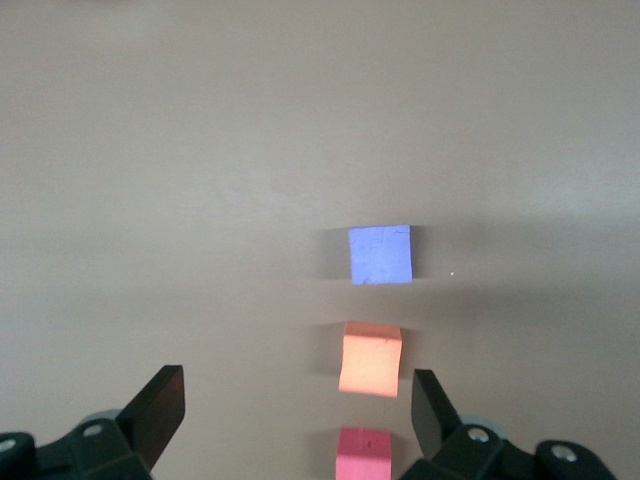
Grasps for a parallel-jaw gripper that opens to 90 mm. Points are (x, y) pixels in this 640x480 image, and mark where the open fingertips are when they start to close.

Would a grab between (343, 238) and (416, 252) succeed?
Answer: Yes

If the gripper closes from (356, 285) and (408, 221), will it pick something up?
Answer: Yes

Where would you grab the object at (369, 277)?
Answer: [[342, 254], [418, 250]]

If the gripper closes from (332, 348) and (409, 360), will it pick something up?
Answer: Yes

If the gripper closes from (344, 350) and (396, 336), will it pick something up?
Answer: No

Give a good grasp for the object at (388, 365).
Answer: [[335, 350], [406, 359]]

